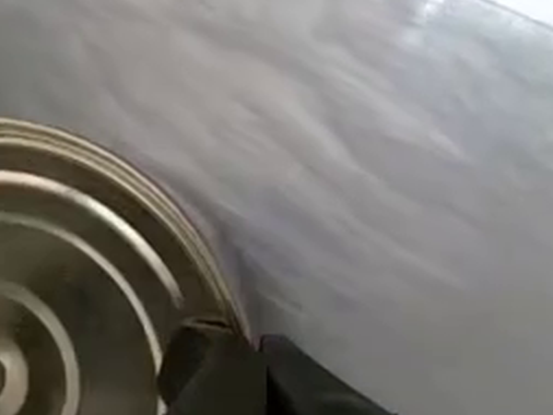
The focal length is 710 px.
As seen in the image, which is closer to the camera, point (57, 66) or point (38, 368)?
point (38, 368)

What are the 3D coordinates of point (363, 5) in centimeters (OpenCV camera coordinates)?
(1.5, -3.5, 12.8)

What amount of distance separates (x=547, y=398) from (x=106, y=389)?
7.3 centimetres

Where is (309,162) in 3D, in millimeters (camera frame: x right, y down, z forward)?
(5, -8, 131)

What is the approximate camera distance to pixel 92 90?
14.1 cm

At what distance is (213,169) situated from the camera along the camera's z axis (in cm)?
13.5

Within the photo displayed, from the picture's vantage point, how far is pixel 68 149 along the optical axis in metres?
0.109

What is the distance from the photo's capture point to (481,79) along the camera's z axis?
124 mm

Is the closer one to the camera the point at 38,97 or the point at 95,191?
the point at 95,191

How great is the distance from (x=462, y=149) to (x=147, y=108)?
59mm

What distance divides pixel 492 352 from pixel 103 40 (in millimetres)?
93

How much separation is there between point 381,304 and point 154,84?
6.0 cm

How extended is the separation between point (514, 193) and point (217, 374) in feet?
0.206

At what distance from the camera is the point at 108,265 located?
11.0cm

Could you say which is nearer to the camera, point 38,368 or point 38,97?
point 38,368

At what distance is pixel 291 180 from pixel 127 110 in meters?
0.036

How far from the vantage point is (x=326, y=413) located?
78mm

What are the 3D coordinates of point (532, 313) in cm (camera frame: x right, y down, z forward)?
(4.2, 1.8, 12.2)

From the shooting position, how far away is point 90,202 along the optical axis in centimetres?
11.0

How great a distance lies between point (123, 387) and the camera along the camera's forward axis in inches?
4.35

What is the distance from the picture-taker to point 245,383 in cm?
8.6
